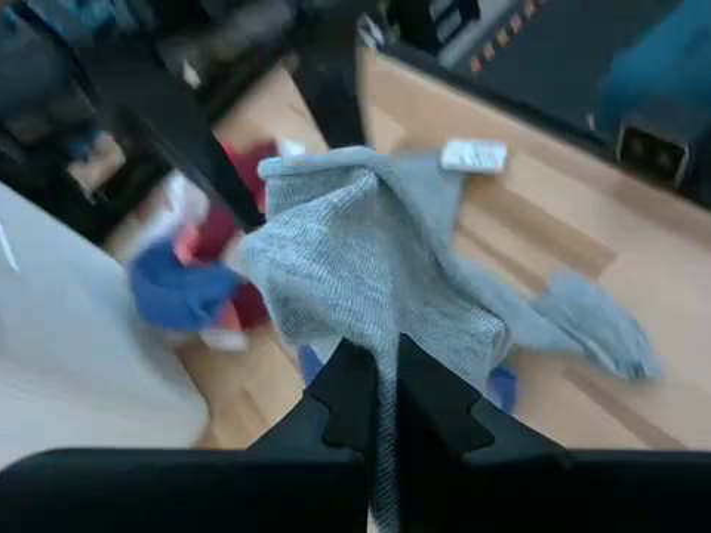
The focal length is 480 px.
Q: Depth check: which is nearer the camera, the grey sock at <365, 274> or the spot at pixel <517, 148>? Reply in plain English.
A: It's the grey sock at <365, 274>.
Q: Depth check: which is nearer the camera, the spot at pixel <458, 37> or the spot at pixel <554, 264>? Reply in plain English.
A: It's the spot at pixel <554, 264>.
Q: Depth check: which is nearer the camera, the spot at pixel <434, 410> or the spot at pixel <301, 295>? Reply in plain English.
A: It's the spot at pixel <434, 410>.
